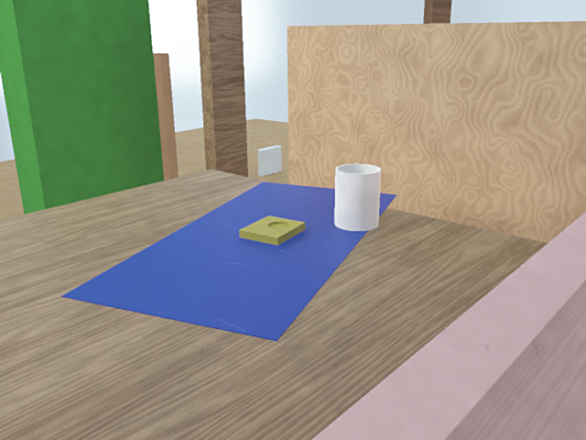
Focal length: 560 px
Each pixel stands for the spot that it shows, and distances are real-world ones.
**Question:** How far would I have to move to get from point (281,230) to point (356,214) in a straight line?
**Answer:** 5 inches

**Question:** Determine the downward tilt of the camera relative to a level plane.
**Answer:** 19°

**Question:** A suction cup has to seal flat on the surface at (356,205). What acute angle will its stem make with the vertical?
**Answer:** 90°

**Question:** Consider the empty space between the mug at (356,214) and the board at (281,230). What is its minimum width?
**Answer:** 2 inches

